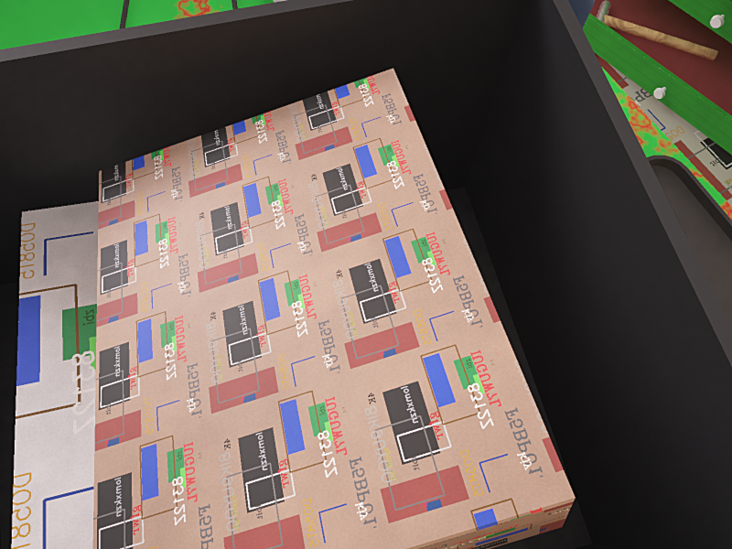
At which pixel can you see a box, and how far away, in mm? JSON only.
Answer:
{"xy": [306, 347], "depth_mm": 230}

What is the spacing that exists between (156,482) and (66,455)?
0.087 meters

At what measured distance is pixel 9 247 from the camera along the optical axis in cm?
41.6

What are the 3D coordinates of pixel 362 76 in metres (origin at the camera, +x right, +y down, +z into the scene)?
(-0.002, -0.115, 0.343)

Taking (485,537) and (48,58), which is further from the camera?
(48,58)

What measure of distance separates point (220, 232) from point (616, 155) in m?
0.184

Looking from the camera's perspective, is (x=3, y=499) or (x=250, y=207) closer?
(x=250, y=207)

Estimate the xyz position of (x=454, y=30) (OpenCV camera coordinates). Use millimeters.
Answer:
(49, -135, 327)

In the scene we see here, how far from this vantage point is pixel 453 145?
0.437 meters

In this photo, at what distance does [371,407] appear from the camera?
21.2 cm

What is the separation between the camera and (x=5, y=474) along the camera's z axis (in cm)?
40.9

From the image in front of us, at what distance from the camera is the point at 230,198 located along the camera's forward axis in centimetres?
28.0

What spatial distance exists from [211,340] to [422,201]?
10.6 cm

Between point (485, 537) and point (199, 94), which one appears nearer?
point (485, 537)

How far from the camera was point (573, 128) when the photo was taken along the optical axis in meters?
0.301

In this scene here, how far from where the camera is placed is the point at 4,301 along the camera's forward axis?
0.457 m

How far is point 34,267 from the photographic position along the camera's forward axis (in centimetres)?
33.2

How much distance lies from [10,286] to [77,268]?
0.171 m
